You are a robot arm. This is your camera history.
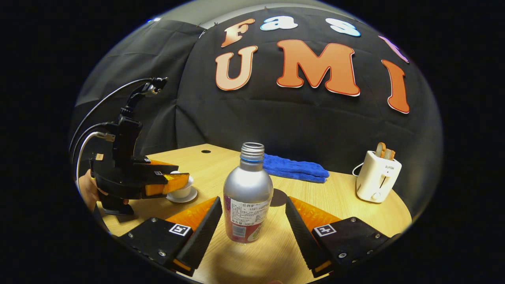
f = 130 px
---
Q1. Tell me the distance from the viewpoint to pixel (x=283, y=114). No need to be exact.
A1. 49 cm

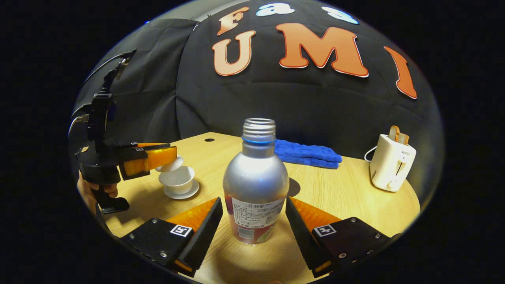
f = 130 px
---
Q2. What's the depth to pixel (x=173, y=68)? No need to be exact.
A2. 63 cm

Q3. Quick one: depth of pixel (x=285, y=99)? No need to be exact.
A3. 44 cm

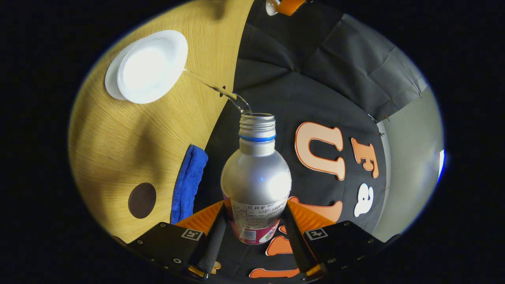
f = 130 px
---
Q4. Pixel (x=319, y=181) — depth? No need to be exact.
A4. 43 cm

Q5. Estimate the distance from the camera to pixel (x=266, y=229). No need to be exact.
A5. 10 cm

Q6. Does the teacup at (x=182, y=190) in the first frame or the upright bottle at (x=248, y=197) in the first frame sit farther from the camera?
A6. The teacup

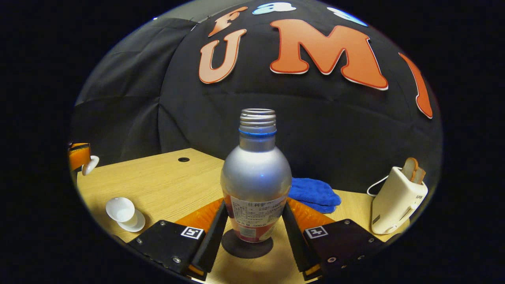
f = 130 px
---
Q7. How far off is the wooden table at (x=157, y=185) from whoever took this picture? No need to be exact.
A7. 27 cm

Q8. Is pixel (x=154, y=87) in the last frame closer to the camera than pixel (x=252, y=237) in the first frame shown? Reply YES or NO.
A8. NO

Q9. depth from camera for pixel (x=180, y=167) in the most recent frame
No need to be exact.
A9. 40 cm

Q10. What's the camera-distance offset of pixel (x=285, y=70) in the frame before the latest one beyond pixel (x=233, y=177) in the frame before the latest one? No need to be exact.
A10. 55 cm

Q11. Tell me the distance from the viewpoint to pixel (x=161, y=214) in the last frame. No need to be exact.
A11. 17 cm

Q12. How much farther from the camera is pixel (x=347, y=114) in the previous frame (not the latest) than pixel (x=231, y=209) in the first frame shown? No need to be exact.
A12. 53 cm

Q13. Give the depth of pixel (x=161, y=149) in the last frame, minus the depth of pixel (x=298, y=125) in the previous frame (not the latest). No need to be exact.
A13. 15 cm

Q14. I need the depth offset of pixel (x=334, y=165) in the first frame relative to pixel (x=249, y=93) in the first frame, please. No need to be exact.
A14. -9 cm

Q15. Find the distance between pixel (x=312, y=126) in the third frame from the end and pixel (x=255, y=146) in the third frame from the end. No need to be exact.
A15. 42 cm

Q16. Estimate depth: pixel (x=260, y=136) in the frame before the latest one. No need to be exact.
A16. 8 cm

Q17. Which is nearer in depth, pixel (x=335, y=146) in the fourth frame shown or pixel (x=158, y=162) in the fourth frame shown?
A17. Pixel (x=335, y=146) in the fourth frame shown

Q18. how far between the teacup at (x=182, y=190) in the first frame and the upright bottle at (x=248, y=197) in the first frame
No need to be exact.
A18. 20 cm

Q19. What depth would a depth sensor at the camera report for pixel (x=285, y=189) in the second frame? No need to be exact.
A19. 10 cm

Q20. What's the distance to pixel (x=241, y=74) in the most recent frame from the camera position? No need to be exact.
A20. 38 cm

